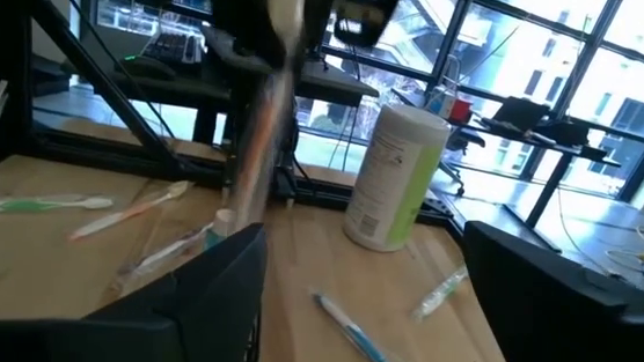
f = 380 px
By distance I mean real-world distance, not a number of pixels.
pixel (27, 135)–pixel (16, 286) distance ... 0.290m.
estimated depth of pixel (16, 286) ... 0.359m.
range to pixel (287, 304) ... 0.430m.
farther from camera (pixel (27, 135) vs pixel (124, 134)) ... Pixel (124, 134).
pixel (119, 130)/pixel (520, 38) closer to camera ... Pixel (119, 130).
